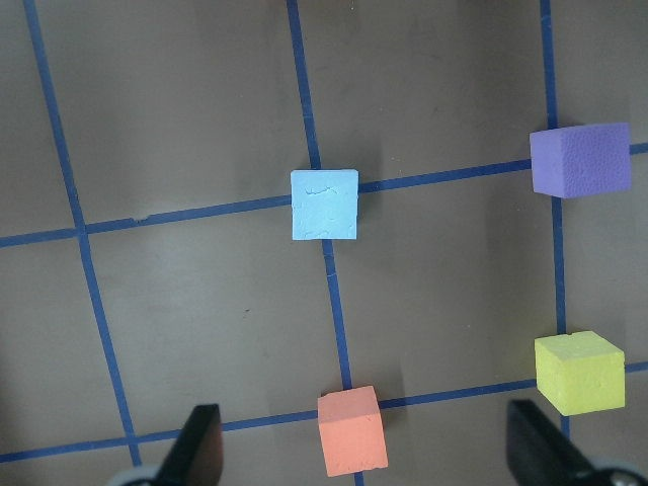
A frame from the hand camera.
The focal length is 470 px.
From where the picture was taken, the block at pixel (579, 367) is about 44.9 cm away.
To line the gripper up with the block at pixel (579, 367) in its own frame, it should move 23.0 cm to the right and 9.2 cm down.
